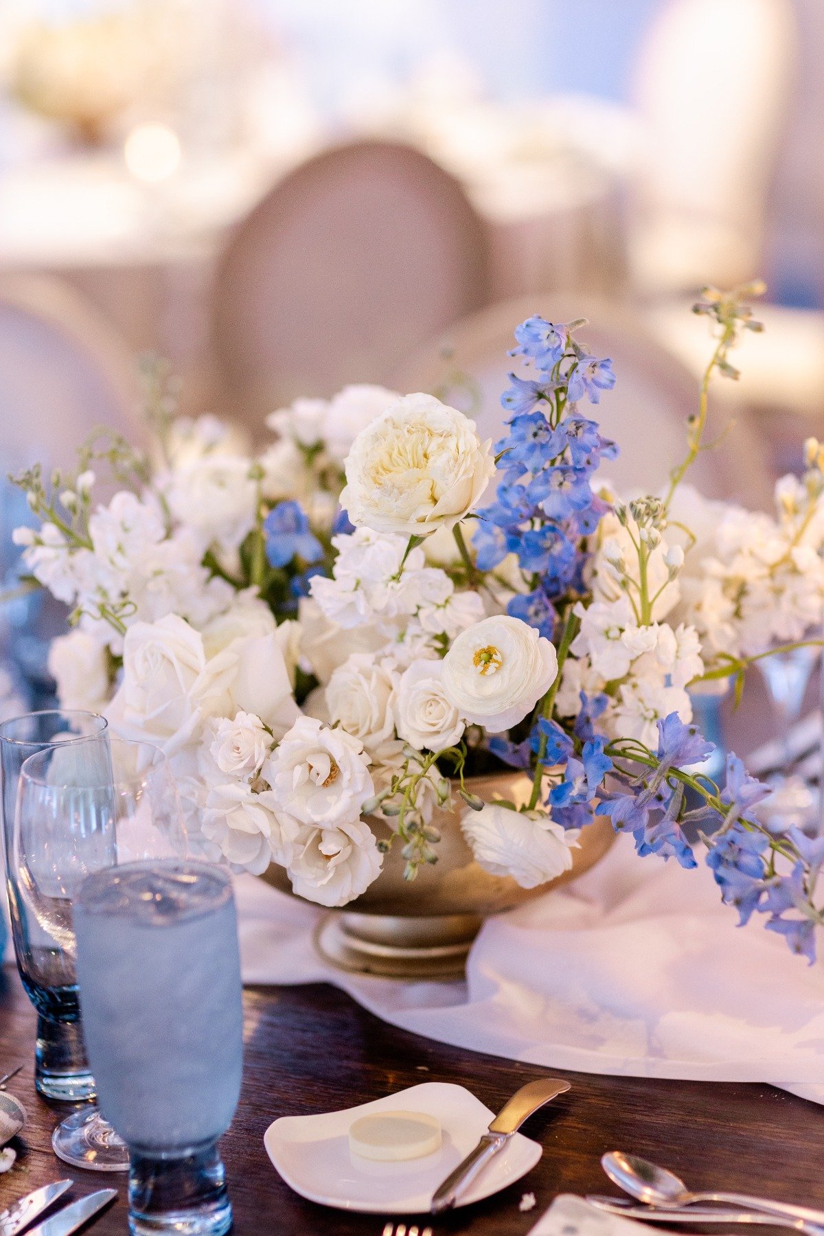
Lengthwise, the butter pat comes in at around 5.0cm.
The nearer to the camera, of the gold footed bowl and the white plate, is the white plate.
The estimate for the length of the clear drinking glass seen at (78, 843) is 24.1cm.
